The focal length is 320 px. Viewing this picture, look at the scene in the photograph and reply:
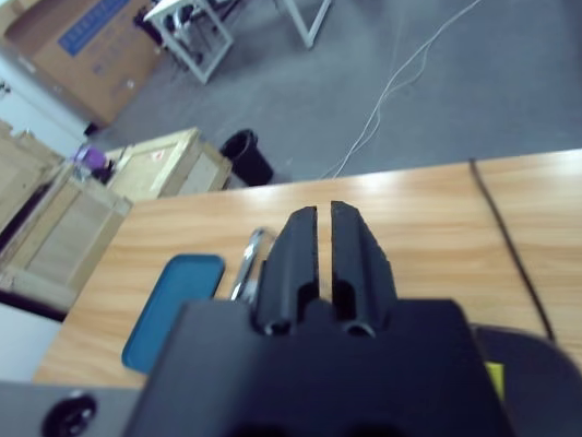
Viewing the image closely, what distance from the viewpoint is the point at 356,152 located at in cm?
176.2

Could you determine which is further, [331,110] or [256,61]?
[256,61]

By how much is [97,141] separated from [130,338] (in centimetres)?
420.0

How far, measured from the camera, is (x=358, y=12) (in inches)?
104.78

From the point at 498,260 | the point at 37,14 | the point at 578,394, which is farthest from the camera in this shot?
the point at 37,14

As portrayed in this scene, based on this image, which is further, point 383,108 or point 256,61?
point 256,61

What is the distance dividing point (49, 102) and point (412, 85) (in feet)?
13.83

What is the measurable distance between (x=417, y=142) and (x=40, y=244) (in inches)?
61.08

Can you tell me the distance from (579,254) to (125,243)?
3.043ft

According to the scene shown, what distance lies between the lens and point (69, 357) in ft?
2.40

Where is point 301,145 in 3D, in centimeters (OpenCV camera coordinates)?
(7.0, -45.5, 204.2)

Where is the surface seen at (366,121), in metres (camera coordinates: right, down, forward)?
(0.438, -0.562, 1.865)

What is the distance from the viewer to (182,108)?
3367 mm

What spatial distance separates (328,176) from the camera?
1.77m

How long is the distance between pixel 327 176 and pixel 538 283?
1.45 m

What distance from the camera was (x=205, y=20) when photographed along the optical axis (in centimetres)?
441.6

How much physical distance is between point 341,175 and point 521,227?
4.395 ft

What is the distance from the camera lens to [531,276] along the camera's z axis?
36.7cm

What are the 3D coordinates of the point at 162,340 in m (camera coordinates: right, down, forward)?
(-0.236, 0.225, 0.616)

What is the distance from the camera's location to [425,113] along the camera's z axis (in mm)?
1662

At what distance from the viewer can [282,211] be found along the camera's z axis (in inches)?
25.43

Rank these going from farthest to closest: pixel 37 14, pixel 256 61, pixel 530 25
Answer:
pixel 37 14, pixel 256 61, pixel 530 25

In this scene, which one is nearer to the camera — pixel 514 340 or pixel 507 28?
pixel 514 340
